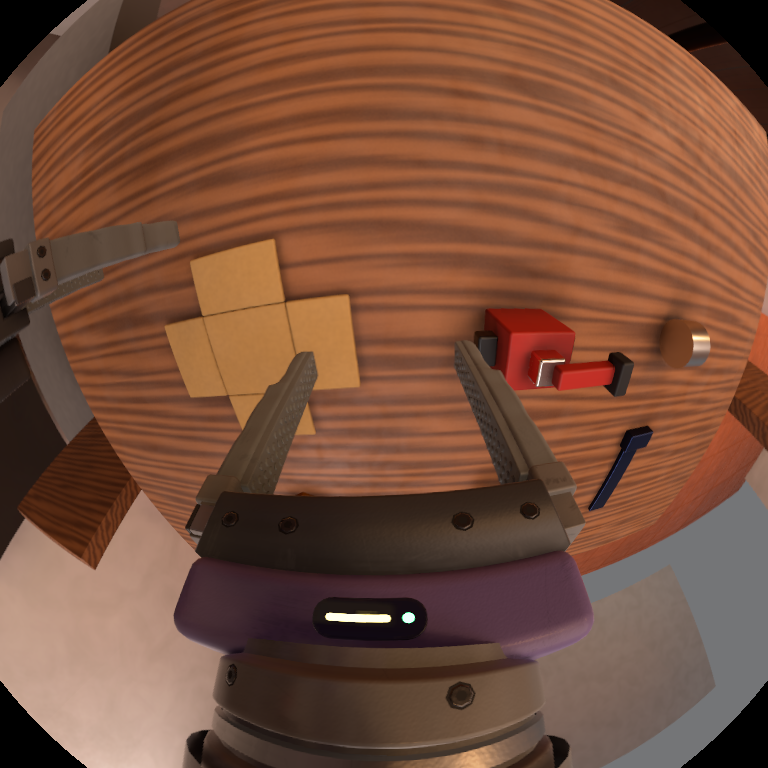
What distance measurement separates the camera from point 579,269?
0.636ft

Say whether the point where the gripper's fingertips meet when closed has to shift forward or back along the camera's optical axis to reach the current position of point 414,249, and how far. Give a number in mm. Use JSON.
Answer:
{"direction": "forward", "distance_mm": 27}

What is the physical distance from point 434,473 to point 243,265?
275mm

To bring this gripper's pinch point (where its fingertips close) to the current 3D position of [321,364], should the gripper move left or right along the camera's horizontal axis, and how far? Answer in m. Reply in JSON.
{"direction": "left", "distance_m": 0.051}

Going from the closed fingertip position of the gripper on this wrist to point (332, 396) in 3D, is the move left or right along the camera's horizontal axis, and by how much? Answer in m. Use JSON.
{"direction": "left", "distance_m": 0.046}

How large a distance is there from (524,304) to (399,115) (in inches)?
6.87

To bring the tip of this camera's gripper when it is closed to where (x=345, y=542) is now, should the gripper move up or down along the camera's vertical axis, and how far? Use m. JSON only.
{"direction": "down", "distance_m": 0.046}

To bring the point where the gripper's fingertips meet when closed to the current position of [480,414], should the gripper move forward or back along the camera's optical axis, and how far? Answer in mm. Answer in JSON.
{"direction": "back", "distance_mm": 52}

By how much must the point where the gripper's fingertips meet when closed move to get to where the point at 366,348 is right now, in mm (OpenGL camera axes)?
(-14, 14, -67)

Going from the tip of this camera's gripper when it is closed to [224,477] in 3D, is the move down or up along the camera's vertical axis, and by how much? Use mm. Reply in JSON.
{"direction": "down", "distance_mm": 43}

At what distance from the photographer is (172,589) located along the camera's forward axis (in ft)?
4.411

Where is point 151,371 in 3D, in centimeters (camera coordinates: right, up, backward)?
(-25.0, 1.3, -24.5)

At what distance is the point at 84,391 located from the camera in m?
0.261

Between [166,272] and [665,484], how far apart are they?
83.0cm

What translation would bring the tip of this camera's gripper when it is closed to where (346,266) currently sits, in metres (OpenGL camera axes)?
(-0.028, 0.071, -0.034)

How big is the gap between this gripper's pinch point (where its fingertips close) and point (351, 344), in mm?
66

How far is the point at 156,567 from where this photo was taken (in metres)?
1.279

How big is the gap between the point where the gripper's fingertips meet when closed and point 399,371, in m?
0.079

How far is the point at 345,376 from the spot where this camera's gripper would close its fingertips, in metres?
0.081

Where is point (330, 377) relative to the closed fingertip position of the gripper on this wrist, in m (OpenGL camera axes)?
(-0.045, -0.009, -0.074)
